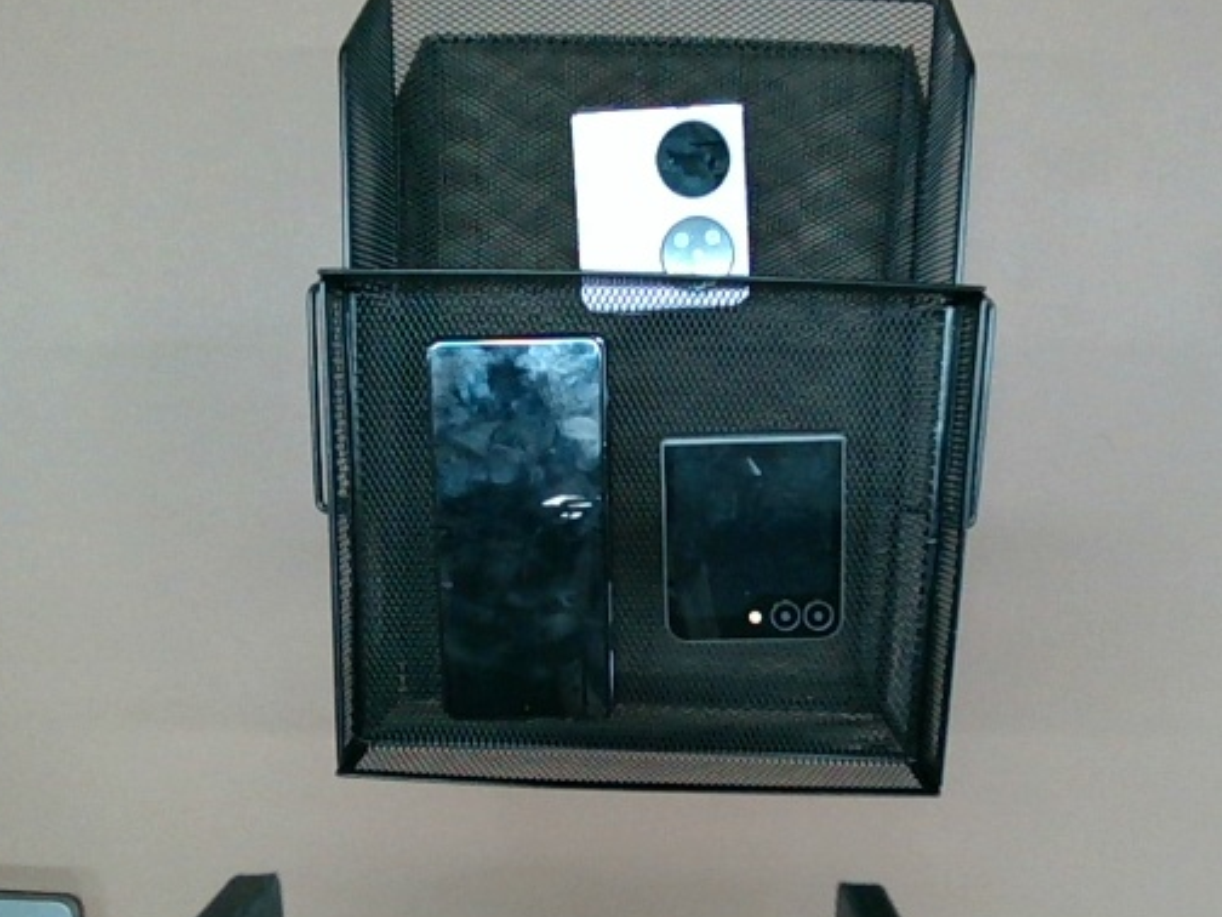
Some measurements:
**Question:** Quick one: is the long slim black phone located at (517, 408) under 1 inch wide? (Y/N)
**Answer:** N

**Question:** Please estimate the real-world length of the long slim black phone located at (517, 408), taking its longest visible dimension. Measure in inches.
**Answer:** 6.4 inches

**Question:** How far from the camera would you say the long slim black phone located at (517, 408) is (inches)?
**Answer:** 15.5 inches

